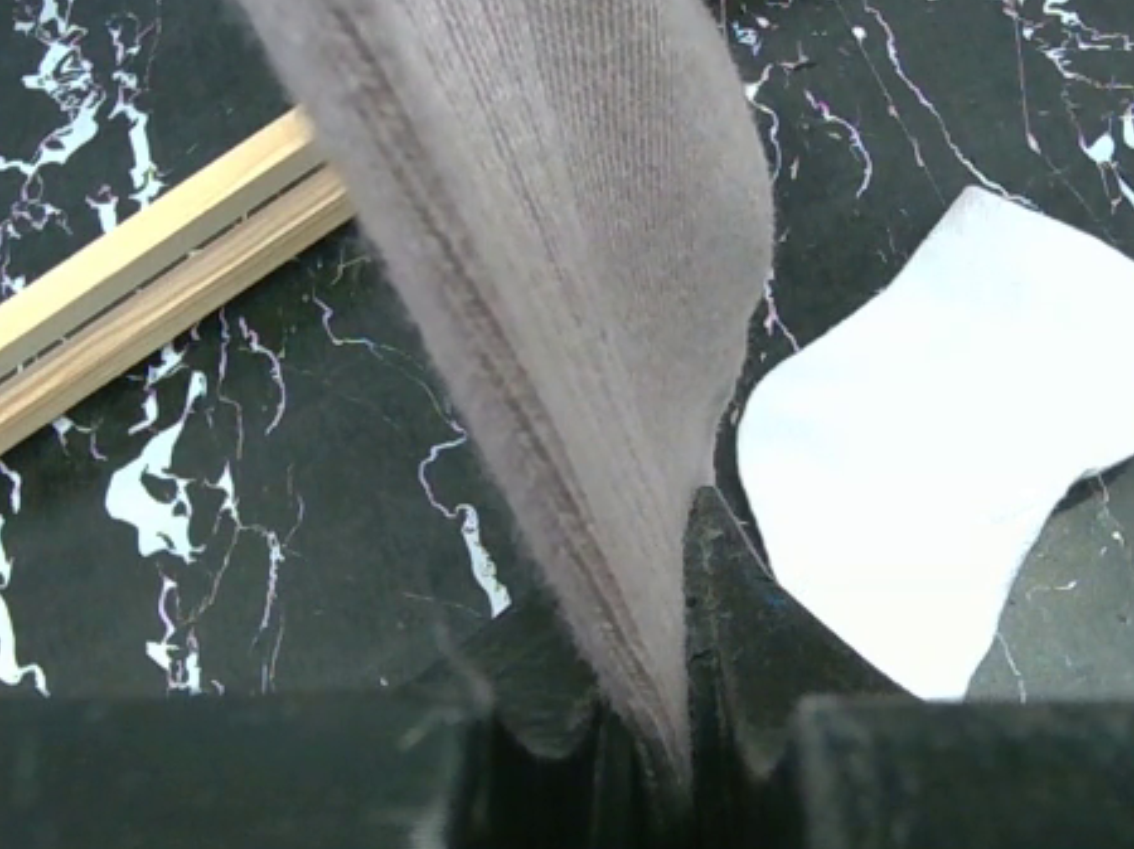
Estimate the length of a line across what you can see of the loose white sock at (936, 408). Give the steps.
Physical span ~ 7.5 cm
Opposite edges: (830, 331), (1062, 500)
Span in pixels = sqrt((1062 - 830)**2 + (500 - 331)**2) = 287 px
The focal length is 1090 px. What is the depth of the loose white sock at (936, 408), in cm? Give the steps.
Depth = focal length * physical span / span in pixels = 1090 * 7.5 / 287 = 28.5 cm
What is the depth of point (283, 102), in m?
0.366
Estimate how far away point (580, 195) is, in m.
0.087
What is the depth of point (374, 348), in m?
0.330
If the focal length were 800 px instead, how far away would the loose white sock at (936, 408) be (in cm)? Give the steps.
Depth = focal length * physical span / span in pixels = 800 * 7.5 / 287 = 20.9 cm
